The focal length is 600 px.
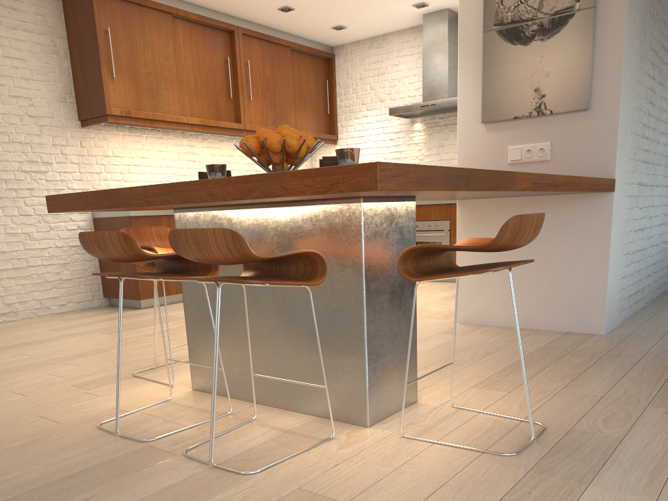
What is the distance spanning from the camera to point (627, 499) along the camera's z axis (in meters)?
1.54

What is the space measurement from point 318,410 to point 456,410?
0.56 m

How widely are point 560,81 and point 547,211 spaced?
29.0 inches

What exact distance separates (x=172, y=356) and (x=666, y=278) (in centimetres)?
424

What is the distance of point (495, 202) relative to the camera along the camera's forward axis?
403 centimetres

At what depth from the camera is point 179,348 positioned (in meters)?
3.75

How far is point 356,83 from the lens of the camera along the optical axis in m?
7.91

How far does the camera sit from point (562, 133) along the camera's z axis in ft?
12.3

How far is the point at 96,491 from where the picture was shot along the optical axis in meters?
1.72

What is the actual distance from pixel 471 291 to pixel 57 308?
12.3ft

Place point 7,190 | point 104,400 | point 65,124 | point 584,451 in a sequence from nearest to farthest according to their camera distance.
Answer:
point 584,451
point 104,400
point 7,190
point 65,124

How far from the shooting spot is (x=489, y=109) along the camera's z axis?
3998 millimetres

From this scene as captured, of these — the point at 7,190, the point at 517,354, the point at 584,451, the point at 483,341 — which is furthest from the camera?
the point at 7,190

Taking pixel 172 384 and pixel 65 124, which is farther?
pixel 65 124

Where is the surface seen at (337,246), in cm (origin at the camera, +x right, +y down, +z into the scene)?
(1, -1, 220)

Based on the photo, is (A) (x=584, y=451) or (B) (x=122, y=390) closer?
(A) (x=584, y=451)

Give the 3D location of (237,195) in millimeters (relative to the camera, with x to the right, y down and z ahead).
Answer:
(-299, -166, 1919)

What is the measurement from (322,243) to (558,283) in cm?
214

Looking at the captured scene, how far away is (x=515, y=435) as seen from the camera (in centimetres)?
204

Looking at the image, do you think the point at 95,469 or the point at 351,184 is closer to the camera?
the point at 351,184

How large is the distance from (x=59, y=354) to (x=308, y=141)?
7.55ft

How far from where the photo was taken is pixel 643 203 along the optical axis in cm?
423

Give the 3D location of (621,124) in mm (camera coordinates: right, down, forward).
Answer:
(1642, -704, 3601)
